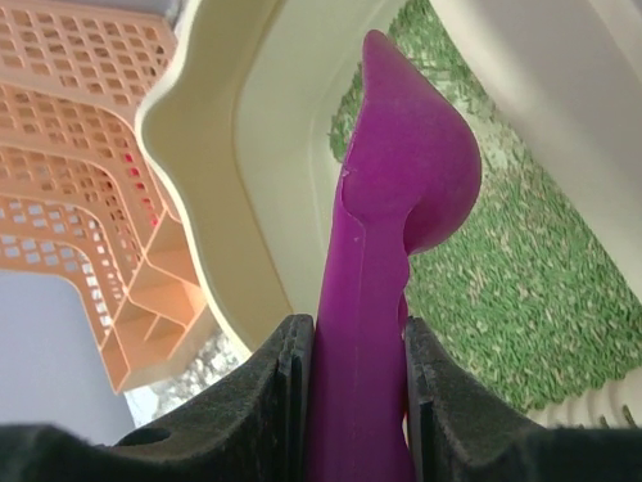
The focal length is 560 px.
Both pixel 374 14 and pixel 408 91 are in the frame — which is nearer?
pixel 408 91

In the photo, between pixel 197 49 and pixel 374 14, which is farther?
pixel 374 14

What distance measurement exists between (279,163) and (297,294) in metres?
0.107

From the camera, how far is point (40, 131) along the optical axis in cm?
60.0

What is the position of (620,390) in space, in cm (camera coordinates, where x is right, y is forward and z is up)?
(12.5, 21.9, -6.2)

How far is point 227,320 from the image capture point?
0.338 metres

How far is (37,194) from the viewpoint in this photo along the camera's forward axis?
65.9 centimetres

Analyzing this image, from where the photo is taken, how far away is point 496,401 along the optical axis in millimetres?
86

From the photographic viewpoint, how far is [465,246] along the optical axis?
0.362 meters

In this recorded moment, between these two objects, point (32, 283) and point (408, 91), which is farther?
point (32, 283)

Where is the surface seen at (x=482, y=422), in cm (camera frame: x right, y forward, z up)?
(2.3, 7.6, -2.5)

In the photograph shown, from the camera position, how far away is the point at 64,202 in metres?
0.665

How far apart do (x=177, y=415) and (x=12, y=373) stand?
1.054m

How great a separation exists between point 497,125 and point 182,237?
0.351 metres

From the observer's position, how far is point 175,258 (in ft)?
1.936

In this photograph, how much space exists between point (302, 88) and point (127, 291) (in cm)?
33.1

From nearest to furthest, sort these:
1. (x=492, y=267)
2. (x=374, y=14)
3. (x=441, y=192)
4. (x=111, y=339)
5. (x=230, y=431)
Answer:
1. (x=230, y=431)
2. (x=441, y=192)
3. (x=492, y=267)
4. (x=374, y=14)
5. (x=111, y=339)

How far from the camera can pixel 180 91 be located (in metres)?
0.346

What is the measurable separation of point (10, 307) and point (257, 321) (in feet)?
2.819

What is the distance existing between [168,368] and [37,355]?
1.392ft

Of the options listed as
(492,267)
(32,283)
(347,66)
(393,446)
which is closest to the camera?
(393,446)

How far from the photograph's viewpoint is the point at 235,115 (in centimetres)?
41.7

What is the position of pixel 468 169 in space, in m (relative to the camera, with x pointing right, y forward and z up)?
(0.049, 0.181, 0.024)
